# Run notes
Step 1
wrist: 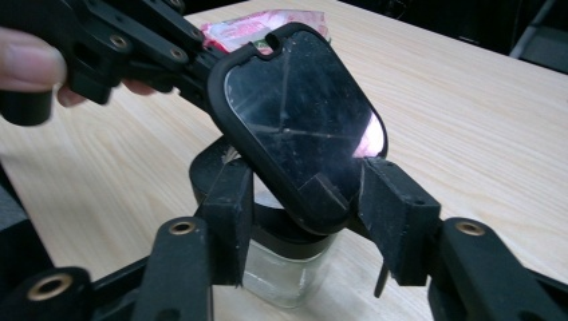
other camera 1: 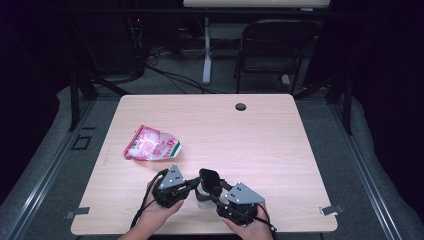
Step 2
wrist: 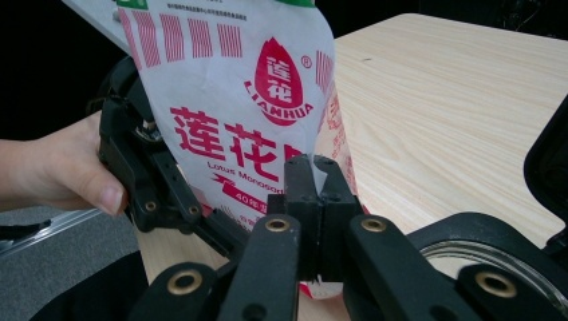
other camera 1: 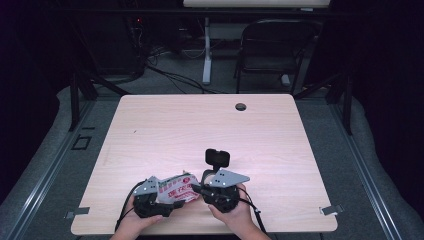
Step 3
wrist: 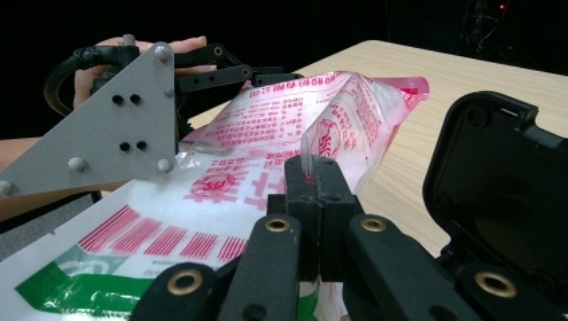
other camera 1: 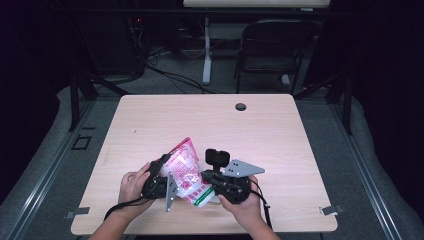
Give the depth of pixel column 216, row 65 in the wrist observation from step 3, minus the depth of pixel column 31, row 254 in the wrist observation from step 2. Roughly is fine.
-89 centimetres
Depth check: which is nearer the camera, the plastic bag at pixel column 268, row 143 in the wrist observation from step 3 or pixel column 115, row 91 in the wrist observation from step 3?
Pixel column 115, row 91 in the wrist observation from step 3
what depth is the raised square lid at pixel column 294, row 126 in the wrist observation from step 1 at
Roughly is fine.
13 centimetres
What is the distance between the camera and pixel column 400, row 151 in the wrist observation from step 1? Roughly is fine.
27 centimetres
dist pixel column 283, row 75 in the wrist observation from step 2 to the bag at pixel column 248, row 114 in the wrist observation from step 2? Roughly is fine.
4 centimetres
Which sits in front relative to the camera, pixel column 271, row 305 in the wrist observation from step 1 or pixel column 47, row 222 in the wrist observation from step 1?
Pixel column 271, row 305 in the wrist observation from step 1
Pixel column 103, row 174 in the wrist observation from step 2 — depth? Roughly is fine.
17 centimetres
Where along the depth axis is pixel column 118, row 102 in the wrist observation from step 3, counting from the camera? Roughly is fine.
13 centimetres
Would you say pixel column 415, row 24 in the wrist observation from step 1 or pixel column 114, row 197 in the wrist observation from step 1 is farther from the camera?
Pixel column 415, row 24 in the wrist observation from step 1
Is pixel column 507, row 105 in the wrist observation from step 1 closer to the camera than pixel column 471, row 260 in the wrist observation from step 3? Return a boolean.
False
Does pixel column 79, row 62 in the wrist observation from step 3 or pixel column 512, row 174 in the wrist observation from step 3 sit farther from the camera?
Pixel column 79, row 62 in the wrist observation from step 3
